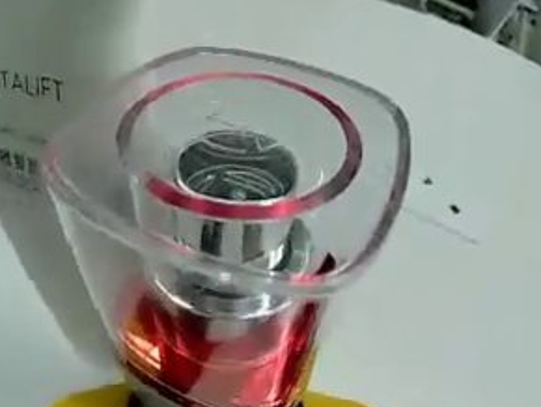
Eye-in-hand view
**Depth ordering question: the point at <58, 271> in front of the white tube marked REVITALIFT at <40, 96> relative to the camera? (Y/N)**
N

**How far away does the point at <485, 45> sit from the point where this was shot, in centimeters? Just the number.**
64.4

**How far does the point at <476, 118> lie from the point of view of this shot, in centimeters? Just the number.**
41.1

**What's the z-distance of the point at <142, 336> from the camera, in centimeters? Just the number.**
6.6

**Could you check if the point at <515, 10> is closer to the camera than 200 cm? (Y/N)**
Y

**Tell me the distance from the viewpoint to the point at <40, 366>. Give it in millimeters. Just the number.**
168

